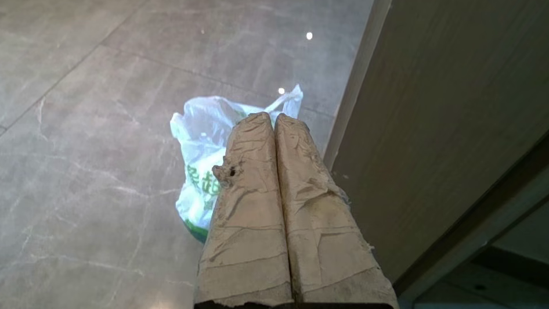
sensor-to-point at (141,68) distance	114.5 centimeters
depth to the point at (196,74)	115.6 centimeters
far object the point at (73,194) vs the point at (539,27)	the point at (73,194)
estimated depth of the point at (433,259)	63.7 centimeters
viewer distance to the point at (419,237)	58.8 centimeters
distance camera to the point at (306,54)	127.0 centimeters
